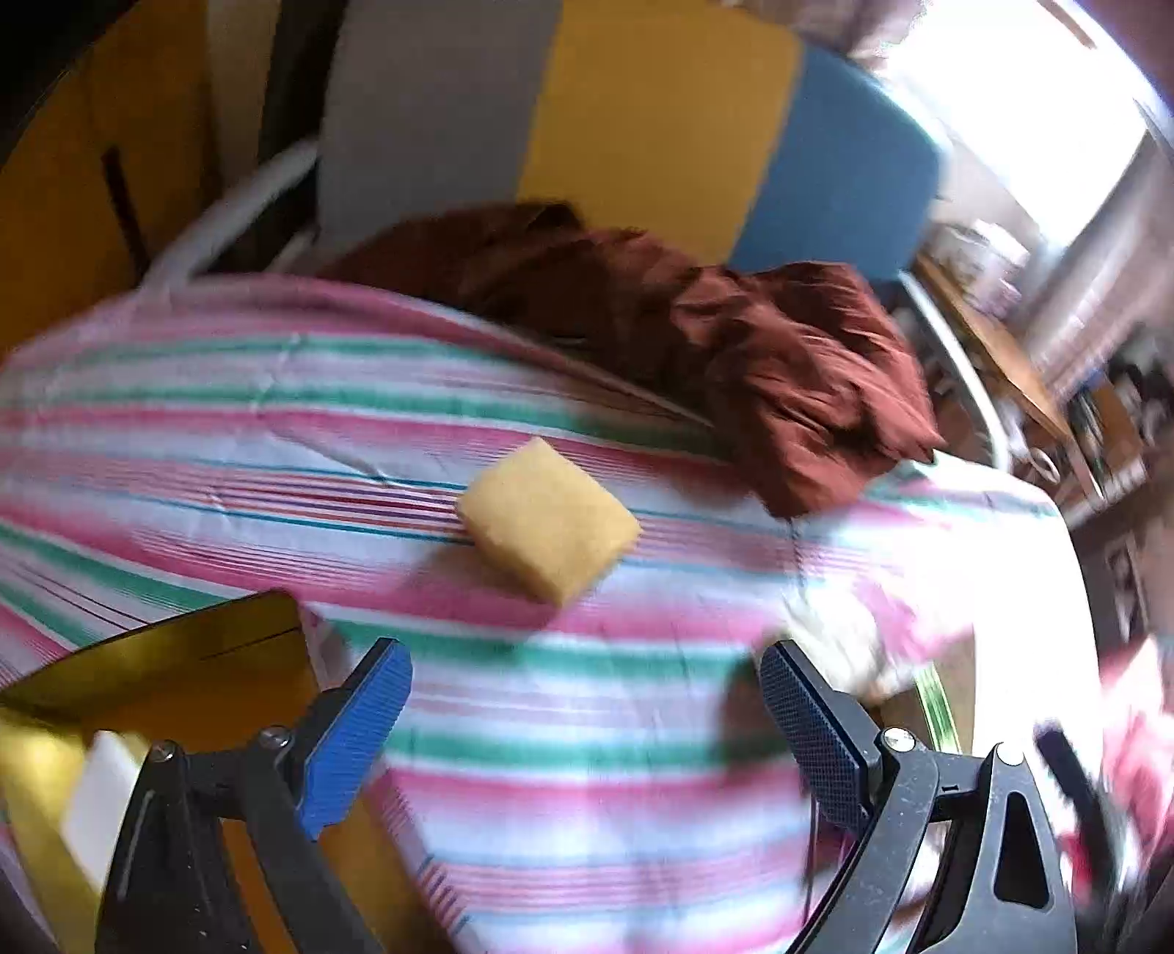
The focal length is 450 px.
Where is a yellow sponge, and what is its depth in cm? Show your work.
Pixel: (536, 511)
Endpoints: (485, 471), (603, 572)
Span in the image = √((603 − 485)² + (572 − 471)²) = 155 px
True span ≈ 6.6 cm
Distance from the camera = focal length × true span ÷ span in the image = 450 × 6.6 ÷ 155 = 19.2 cm
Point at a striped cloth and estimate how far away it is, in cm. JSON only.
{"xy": [588, 780], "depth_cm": 17.5}
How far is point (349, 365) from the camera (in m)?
0.248
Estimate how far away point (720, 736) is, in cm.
19.5
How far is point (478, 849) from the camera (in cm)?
15.0
